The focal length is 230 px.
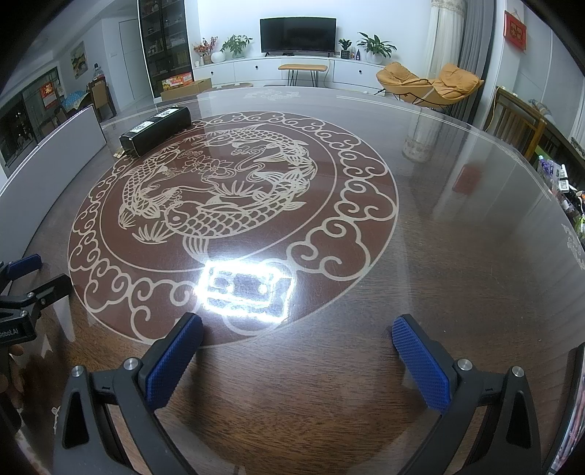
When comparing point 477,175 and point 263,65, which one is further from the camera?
point 263,65

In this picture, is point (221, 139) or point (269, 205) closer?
point (269, 205)

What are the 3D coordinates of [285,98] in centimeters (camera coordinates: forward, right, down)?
(34.7, -1.9, -28.0)

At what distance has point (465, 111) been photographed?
4.878ft

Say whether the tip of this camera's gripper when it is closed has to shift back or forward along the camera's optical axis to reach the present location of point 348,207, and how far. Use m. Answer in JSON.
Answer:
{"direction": "forward", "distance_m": 0.039}

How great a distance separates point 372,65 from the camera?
1.80 metres

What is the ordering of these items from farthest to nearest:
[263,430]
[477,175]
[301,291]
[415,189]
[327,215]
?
[477,175], [415,189], [327,215], [301,291], [263,430]

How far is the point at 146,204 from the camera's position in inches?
6.95

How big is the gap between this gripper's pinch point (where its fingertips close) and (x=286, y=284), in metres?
0.02

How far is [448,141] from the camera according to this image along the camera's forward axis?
27.0 centimetres

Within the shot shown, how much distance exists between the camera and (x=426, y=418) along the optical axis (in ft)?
0.26

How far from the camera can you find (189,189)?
0.608ft

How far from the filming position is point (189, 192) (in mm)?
183

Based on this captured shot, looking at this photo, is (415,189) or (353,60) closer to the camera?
(415,189)

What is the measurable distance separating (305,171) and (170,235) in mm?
128

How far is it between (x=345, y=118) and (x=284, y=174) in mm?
175

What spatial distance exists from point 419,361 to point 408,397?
0.03 meters

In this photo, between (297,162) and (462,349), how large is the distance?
207mm

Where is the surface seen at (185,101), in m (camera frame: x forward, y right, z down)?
(0.411, -0.269, -0.365)

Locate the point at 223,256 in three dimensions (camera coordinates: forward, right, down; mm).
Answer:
(142, -47, 4)

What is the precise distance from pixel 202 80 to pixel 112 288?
10.652 feet

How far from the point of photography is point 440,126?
0.31 m

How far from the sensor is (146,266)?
0.450ft

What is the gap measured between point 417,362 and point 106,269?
0.22m

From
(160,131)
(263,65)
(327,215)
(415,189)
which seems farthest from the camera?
(263,65)

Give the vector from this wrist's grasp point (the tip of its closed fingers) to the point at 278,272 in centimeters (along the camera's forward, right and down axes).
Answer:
(0.6, -1.1, -2.3)

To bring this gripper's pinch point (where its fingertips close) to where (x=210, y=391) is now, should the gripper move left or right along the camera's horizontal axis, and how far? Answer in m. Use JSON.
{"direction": "left", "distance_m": 0.045}
